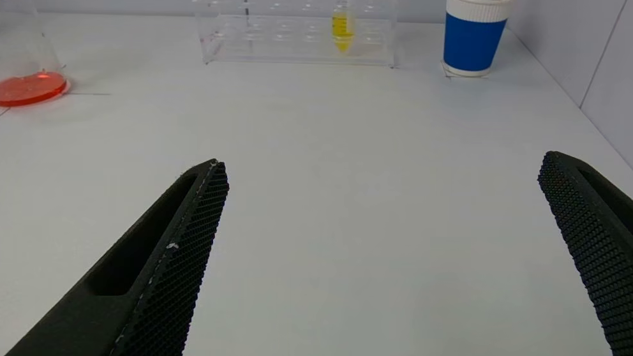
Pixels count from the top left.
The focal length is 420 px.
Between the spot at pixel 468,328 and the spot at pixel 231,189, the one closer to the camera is the spot at pixel 468,328.
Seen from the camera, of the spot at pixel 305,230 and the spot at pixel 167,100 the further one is the spot at pixel 167,100.
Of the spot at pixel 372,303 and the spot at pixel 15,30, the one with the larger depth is the spot at pixel 15,30.
